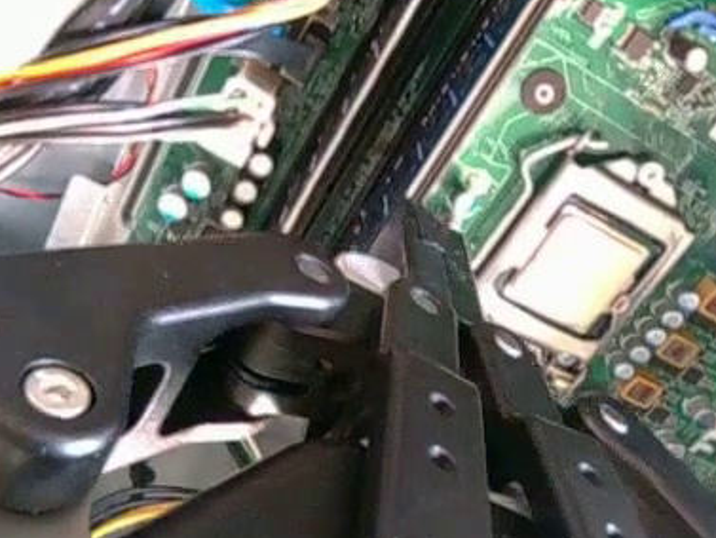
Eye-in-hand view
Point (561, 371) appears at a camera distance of 24 cm.
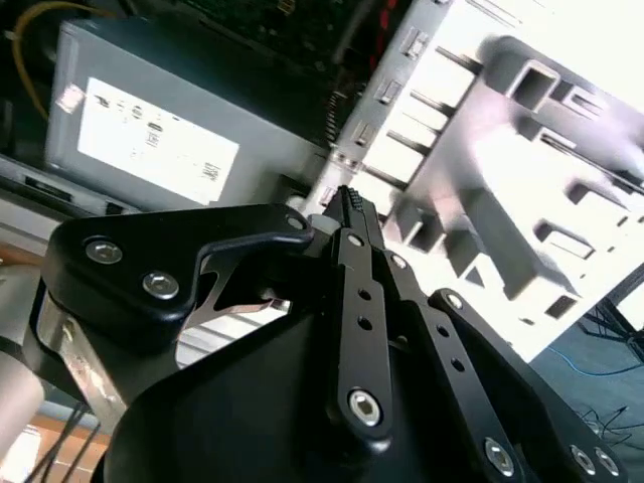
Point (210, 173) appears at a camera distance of 22 cm.
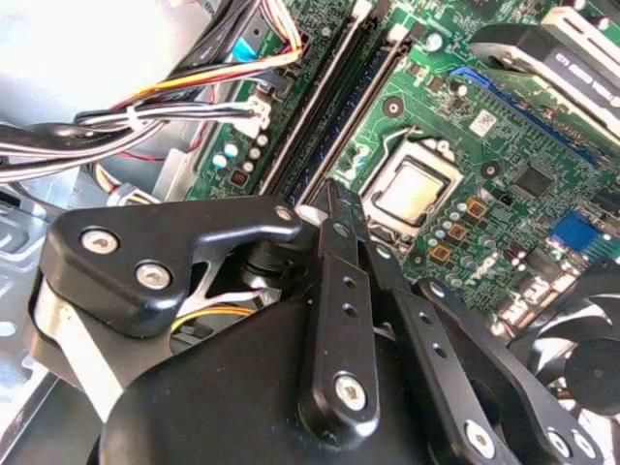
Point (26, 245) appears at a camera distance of 23 cm.
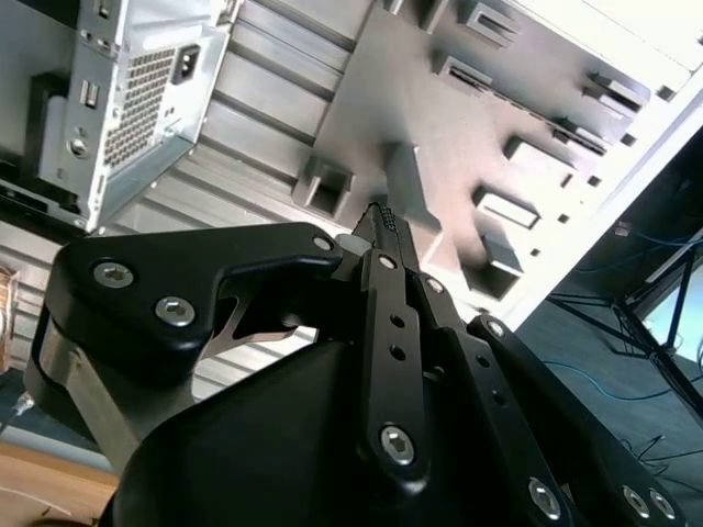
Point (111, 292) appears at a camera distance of 7 cm.
